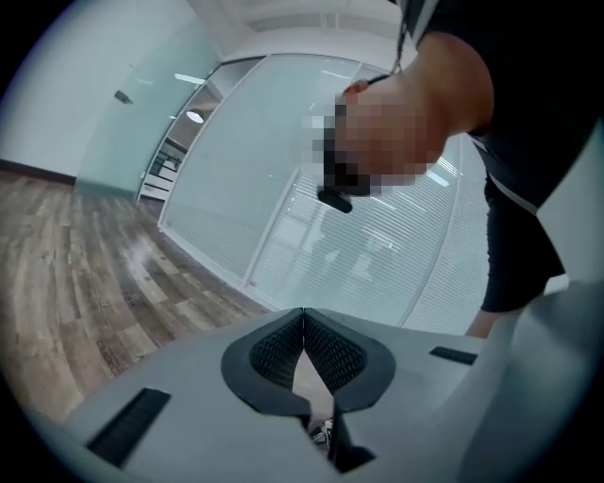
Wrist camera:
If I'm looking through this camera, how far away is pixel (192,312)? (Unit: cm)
51.2 centimetres

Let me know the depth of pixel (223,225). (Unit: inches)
36.5 inches

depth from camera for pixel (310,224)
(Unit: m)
0.843 metres

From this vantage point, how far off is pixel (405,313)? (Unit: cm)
74.6 centimetres

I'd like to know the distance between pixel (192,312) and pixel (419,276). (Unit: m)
1.266 metres

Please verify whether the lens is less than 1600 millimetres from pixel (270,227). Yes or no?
Yes

